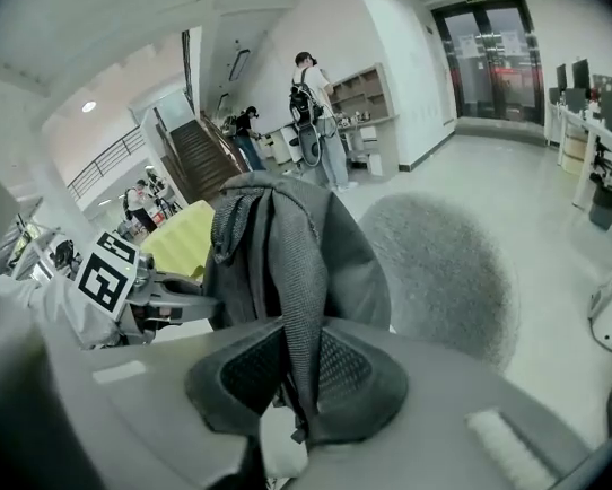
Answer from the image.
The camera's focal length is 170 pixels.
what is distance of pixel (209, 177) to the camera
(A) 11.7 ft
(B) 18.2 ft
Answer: (A) 11.7 ft
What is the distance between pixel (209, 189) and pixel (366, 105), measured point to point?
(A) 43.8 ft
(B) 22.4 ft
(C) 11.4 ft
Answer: (C) 11.4 ft
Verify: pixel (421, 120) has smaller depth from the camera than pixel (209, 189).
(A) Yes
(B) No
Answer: (A) Yes
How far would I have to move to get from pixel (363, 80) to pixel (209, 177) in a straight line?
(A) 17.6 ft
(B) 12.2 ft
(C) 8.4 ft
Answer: (B) 12.2 ft
